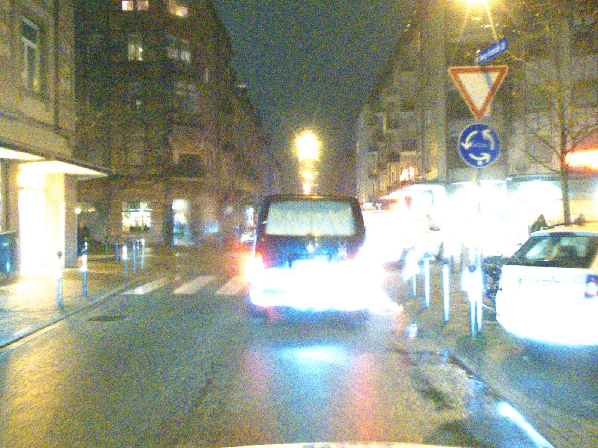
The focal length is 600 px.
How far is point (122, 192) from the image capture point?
138 feet

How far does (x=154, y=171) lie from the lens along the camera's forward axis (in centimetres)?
4212

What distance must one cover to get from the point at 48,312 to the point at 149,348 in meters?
3.71

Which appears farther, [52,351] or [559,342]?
[52,351]

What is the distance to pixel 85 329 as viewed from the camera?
887cm

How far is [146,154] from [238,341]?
3605cm

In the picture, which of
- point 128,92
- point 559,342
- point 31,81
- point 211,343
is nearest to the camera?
point 559,342

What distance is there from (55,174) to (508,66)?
50.6ft

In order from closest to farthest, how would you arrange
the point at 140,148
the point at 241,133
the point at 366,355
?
the point at 366,355 < the point at 140,148 < the point at 241,133

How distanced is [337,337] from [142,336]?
2.64 metres

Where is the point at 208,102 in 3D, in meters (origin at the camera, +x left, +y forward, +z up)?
(7.29, 48.98, 9.34)

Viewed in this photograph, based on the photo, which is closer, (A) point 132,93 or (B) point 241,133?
(A) point 132,93

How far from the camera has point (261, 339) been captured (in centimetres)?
832

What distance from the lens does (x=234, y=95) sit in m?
65.8

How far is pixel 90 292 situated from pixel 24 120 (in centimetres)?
680

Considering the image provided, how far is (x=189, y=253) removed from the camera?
42.6m

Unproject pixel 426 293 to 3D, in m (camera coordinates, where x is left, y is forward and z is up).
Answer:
(-2.63, 12.35, -1.36)

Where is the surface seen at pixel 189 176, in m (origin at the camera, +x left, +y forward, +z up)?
(7.65, 42.47, 3.17)

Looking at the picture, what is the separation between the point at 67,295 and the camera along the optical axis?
1094 cm

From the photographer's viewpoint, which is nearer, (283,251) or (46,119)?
(283,251)

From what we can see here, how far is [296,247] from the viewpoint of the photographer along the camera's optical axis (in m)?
8.68

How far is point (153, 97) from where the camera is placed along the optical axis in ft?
138

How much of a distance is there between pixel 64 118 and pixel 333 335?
1432 centimetres
